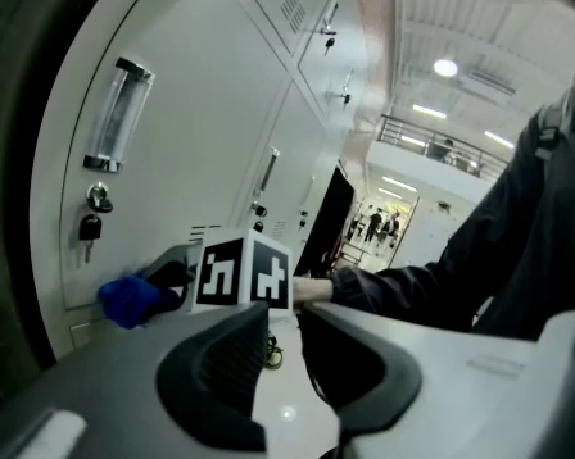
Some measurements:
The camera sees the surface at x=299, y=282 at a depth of 222mm.
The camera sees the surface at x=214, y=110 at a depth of 220mm.
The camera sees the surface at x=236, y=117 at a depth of 257mm.
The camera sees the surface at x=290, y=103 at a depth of 357mm.
